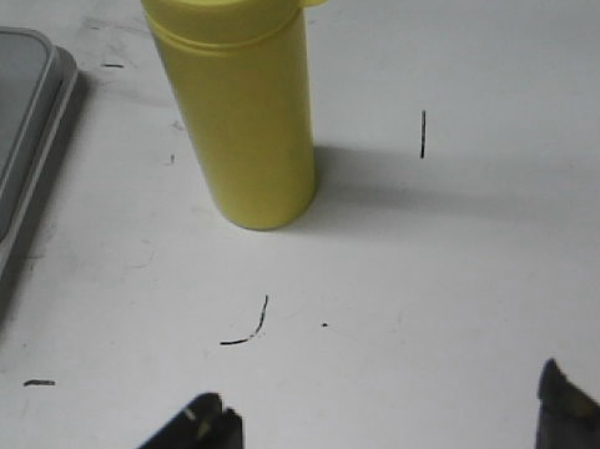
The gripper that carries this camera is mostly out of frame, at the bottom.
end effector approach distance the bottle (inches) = 5.7
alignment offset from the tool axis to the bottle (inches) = left: 2.3; up: 2.7
